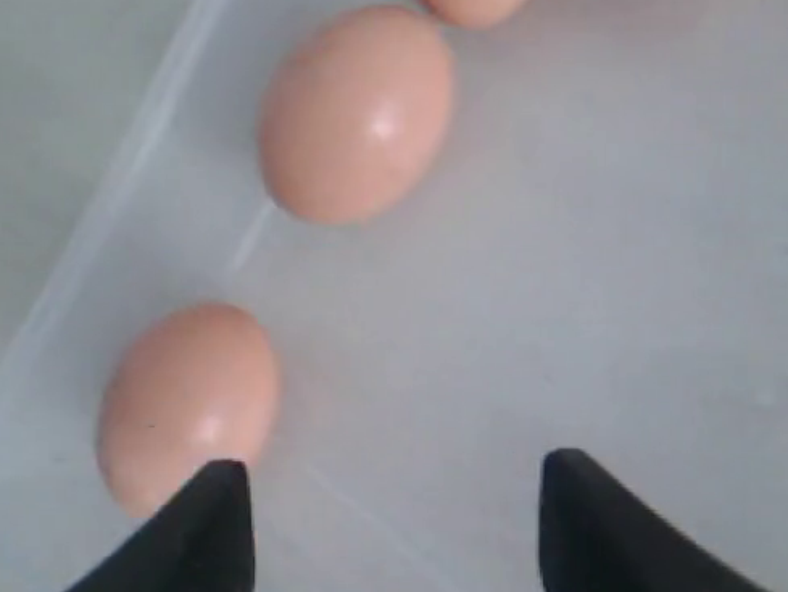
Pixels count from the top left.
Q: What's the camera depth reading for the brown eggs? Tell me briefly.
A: Roughly 18.4 centimeters.
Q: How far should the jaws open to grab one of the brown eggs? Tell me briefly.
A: 4.7 centimeters wide.
